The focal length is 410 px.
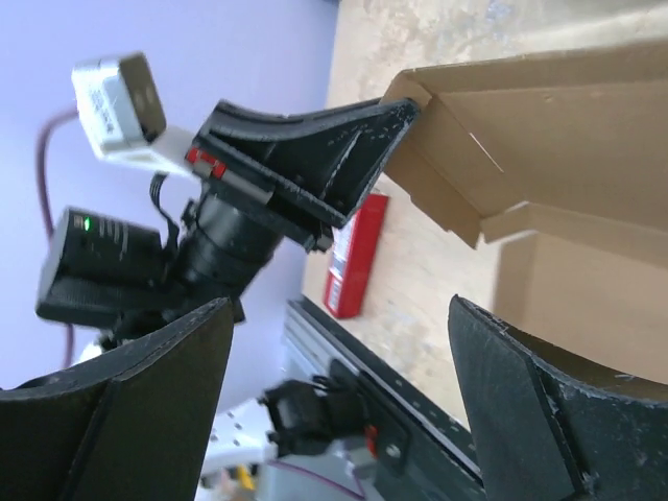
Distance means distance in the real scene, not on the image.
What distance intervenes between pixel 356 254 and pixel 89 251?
366 mm

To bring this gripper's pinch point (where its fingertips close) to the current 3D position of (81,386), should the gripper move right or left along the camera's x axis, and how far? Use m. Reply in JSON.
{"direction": "left", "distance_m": 0.042}

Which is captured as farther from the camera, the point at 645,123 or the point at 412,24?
the point at 412,24

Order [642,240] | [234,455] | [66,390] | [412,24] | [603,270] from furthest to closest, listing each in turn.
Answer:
[412,24]
[234,455]
[603,270]
[642,240]
[66,390]

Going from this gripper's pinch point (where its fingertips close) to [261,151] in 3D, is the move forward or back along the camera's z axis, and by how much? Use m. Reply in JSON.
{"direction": "forward", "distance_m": 0.080}

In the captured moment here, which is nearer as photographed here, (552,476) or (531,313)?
(552,476)

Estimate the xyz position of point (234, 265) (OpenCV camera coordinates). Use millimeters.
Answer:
(-69, 6, 263)

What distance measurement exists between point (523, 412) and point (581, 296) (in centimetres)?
27.9

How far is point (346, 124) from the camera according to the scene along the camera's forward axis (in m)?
0.235

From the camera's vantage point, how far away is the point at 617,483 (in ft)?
0.201

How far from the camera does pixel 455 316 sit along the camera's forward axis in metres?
0.138

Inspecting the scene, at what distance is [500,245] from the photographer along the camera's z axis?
39.1 cm

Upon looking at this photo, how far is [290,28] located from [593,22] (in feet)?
1.624

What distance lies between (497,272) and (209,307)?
1.071ft

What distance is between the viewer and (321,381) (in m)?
0.620

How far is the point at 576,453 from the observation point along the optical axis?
67 millimetres

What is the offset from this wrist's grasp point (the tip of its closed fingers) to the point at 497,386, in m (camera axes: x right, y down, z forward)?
(0.040, 0.014, -0.048)

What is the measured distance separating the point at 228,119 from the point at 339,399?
421mm

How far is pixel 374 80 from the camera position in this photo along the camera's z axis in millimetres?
577

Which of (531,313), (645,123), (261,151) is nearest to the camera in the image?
(645,123)

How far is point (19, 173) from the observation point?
0.562 meters

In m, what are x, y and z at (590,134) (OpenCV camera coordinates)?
(0.121, -0.060, 0.198)

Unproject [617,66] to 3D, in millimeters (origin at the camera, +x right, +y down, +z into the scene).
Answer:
(104, -72, 153)

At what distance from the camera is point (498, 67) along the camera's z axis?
18.7 cm

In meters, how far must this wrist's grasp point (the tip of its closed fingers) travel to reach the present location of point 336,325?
0.525

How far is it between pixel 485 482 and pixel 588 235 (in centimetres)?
26.2

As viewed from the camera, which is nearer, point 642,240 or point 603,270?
point 642,240
